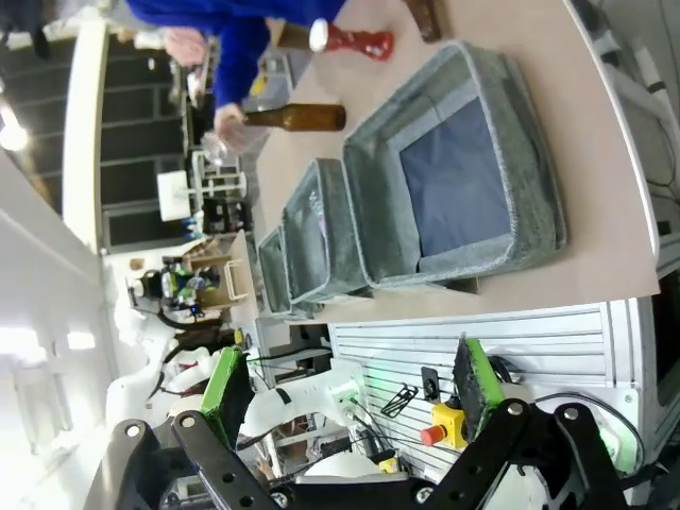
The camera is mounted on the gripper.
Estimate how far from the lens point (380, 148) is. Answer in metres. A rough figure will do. Roughly 0.57 m.
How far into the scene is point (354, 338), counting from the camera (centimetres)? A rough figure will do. Roughly 112 cm.
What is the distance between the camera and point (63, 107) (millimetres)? Roughly 3755 mm.
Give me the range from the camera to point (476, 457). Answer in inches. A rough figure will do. Roughly 3 in.
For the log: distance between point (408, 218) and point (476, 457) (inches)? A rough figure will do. Roughly 19 in.
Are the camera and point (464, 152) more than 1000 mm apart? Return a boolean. False
